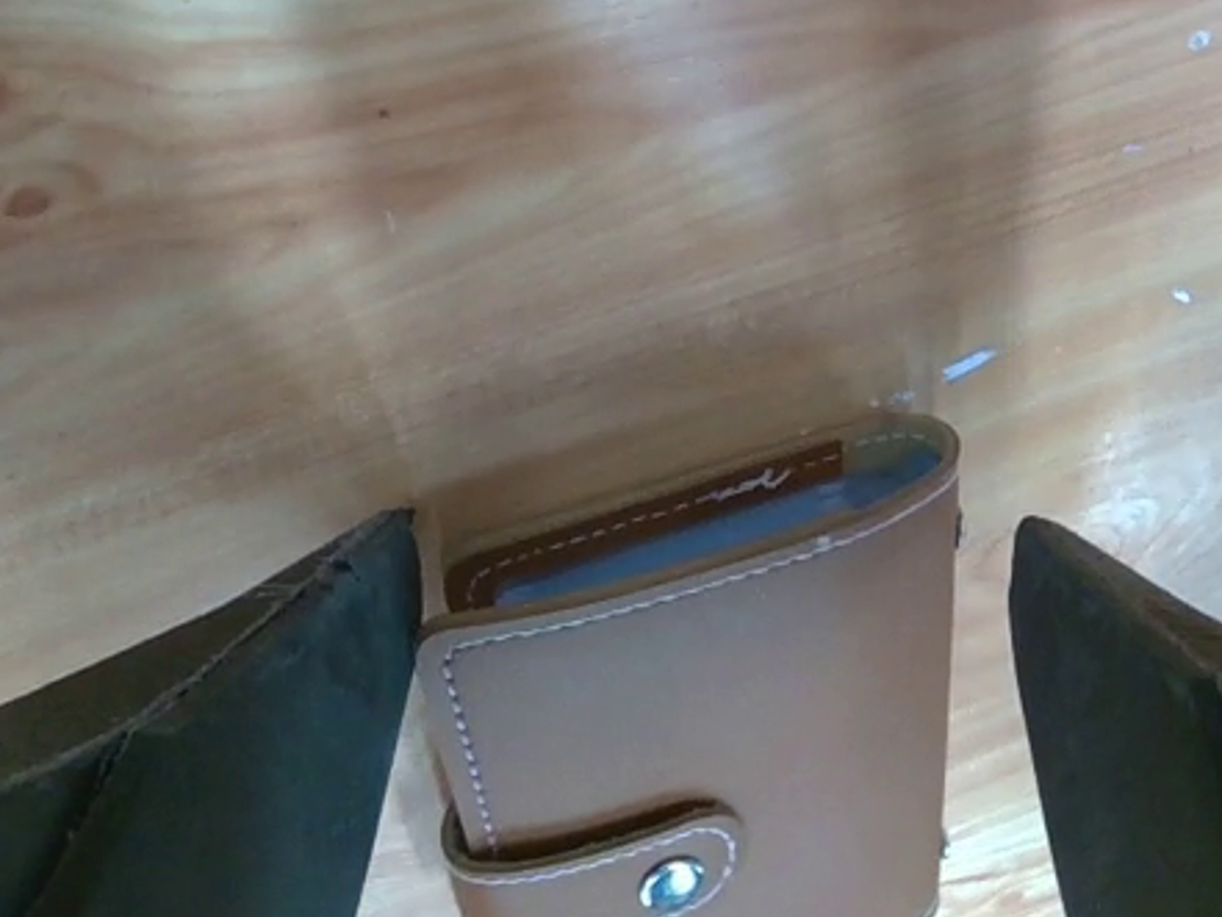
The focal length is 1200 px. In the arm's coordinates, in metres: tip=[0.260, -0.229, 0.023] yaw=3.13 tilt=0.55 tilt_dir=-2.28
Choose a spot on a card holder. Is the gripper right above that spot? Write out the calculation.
Card holder: pixel (688, 649)
Going straight down, the gripper lands at: (680, 495)
Offset right in the picture ≈ -0.004 m
Offset up in the picture ≈ -0.016 m
Picture right, in the arm's axes = (cos(yaw), sin(yaw)) = (cos(3.13), sin(3.13)) = (-1.000, 0.012)
Picture up, in the arm's axes = (-sin(yaw), cos(yaw)) = (-0.012, -1.000)
Move = offset right · picture right + offset up · picture up = -0.004 · (-1.000, 0.012) + (-0.016) · (-0.012, -1.000) = (0.004, 0.016) m
Goal = tip + move = (0.260, -0.229) + (0.004, 0.016) = (0.264, -0.213) m
Length of the move = √(0.004² + 0.016²) = 0.016 m
Lined up (within 0.02 m)? 0.016 < 0.02, so yes
